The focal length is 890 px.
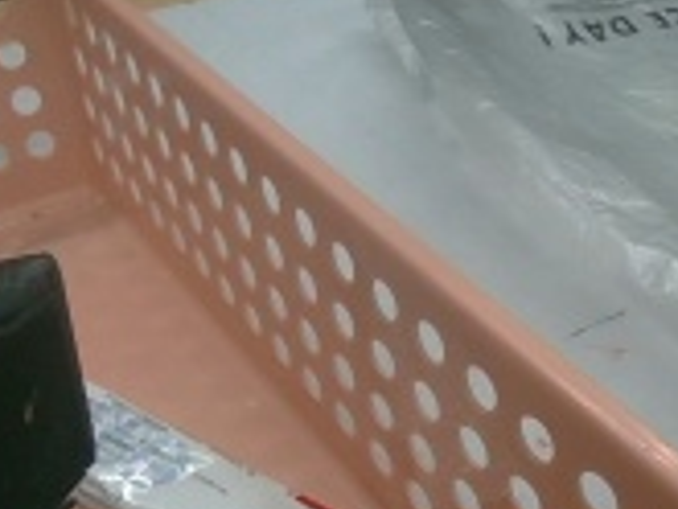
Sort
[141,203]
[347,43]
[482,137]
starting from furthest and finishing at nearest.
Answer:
[347,43]
[482,137]
[141,203]

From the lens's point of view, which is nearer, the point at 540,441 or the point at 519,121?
the point at 540,441

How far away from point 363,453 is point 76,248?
0.456 ft

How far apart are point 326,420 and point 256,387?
3.4 cm

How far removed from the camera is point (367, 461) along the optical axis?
0.21 meters

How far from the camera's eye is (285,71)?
0.40 metres

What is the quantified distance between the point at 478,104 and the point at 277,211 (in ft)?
0.59

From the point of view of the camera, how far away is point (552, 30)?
1.301 ft

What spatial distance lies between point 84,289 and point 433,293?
0.523ft

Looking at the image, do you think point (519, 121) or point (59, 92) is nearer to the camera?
point (59, 92)

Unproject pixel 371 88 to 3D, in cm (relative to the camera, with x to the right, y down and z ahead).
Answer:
(1.6, -7.1, 39.2)

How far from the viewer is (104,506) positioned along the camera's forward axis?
0.21m

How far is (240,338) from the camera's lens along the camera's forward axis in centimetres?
25.9

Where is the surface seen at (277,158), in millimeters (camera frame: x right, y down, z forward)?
(-12, -20, 200)

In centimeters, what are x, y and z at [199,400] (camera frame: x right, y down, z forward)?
(-3.7, 4.0, 25.0)

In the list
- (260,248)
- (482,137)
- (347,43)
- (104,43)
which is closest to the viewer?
(260,248)

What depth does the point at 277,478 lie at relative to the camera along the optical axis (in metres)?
0.23

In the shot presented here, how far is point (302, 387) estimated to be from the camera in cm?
23.2

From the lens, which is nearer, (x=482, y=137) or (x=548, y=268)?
(x=548, y=268)

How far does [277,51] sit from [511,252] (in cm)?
17.4

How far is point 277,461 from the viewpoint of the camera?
0.759 ft

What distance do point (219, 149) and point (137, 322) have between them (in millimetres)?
75

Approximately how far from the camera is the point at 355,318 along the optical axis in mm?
192
